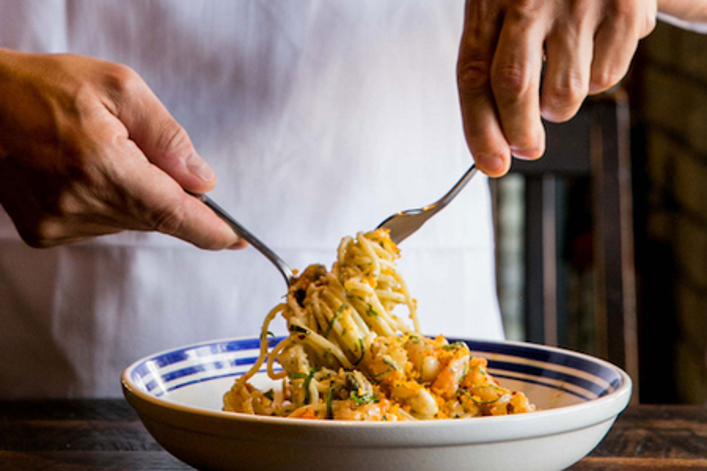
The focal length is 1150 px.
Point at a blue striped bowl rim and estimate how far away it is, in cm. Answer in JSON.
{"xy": [498, 357], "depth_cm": 52.6}
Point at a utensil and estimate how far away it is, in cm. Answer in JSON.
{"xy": [249, 237], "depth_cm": 50.5}
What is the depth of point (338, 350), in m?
0.489
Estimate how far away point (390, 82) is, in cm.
67.1
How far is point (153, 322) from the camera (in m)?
0.651
